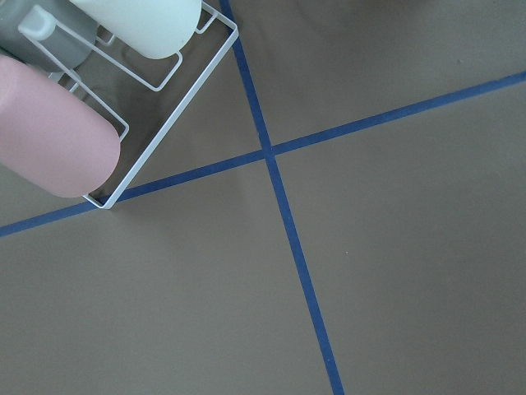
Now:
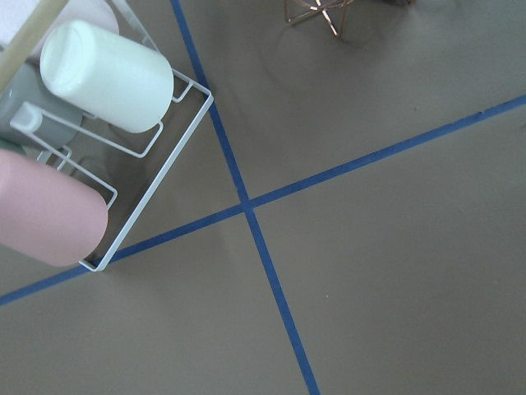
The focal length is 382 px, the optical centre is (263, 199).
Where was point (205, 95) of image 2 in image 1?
[230, 29]
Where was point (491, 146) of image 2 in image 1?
out of view
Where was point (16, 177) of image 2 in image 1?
[24, 89]
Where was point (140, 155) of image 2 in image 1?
[156, 88]
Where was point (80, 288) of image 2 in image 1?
[86, 226]
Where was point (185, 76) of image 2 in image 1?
[209, 6]
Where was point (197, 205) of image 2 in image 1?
[214, 148]
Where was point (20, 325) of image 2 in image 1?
[21, 260]
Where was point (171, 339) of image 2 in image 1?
[179, 285]
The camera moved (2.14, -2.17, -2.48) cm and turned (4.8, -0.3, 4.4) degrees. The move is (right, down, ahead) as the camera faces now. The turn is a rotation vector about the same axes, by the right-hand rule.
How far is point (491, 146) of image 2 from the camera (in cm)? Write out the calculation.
Same point in image 1: out of view, so can't triangulate
Depth ≈ 39.7 cm
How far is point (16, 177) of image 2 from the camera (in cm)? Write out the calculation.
Same point in image 1: (24, 89)
Lens distortion: small
Corrected for the turn = (24, 89) rotated by (-4.8, 0.3, -4.4) degrees = (25, 141)
Disparity in y = 141 - 177 = -36 px
Pixels from centre = 141 - 199 = -58 px
Depth = (focal length * move down - pixels from centre * move ahead) / disparity = (382 * (-2.17) - (-58) * (-2.48)) / (-36) = (-828.94 - 143.84) / (-36) = -972.78 / (-36) = 27.0 cm
